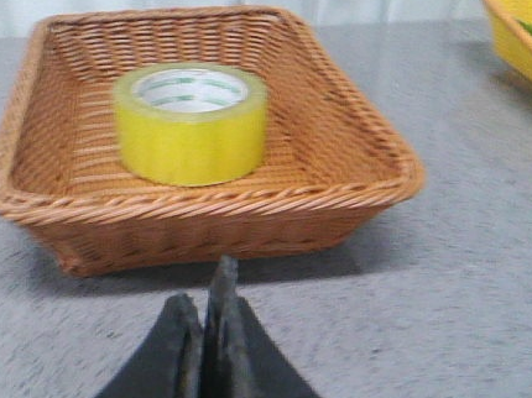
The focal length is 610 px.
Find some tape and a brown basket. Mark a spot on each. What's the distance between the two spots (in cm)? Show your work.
Tape: pixel (191, 118), depth ~ 39.3 cm
Brown basket: pixel (337, 166), depth ~ 40.8 cm
Offset across the image ~ 10.2 cm
Depth offset = 40.8 - 39.3 = 1.5 cm
Total distance = sqrt(offset across the image**2 + depth offset**2) = sqrt(10.2**2 + 1.5**2) = 10.3 cm
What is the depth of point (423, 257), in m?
0.38
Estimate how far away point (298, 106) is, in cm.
48.6
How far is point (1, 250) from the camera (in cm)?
38.2
